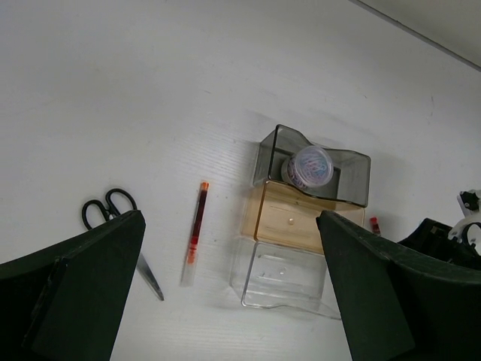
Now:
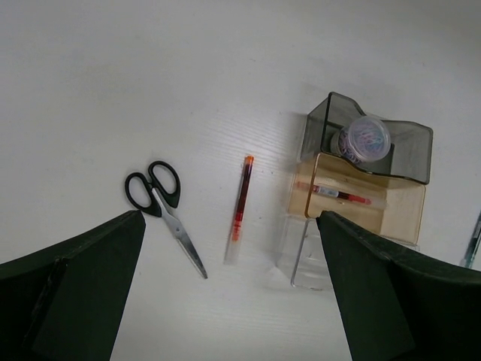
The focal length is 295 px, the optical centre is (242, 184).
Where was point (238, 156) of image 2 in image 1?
[194, 182]
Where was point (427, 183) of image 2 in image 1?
[365, 206]
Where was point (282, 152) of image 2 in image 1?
[236, 178]
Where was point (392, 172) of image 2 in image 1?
[338, 195]
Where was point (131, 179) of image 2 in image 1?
[89, 206]
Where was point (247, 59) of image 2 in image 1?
[203, 91]
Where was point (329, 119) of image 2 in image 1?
[280, 148]
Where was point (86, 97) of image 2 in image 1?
[43, 127]
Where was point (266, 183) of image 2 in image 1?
[221, 207]
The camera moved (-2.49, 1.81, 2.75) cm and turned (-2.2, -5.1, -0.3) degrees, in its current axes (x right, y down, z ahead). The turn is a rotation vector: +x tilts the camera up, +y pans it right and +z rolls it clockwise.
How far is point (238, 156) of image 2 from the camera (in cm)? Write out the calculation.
In image 1: (194, 182)
Lens distortion: small
With the camera's turn undone = (194, 182) rotated by (2.2, 5.1, 0.3) degrees = (221, 171)
Shift in x = 221 - 238 = -17 px
Pixels from centre = 221 - 242 = -21 px
Depth = (focal length * move right - pixels from centre * move ahead) / shift = (295 * (-2.49) - (-21) * 2.75) / (-17) = (-734.55 - (-57.75)) / (-17) = -676.8 / (-17) = 39.8 cm
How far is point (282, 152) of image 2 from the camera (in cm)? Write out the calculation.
In image 1: (236, 178)
Lens distortion: small
With the camera's turn undone = (236, 178) rotated by (2.2, 5.1, 0.3) degrees = (262, 167)
Shift in x = 262 - 282 = -20 px
Pixels from centre = 262 - 242 = 20 px
Depth = (focal length * move right - pixels from centre * move ahead) / shift = (295 * (-2.49) - 20 * 2.75) / (-20) = (-734.55 - 55) / (-20) = -789.55 / (-20) = 39.5 cm
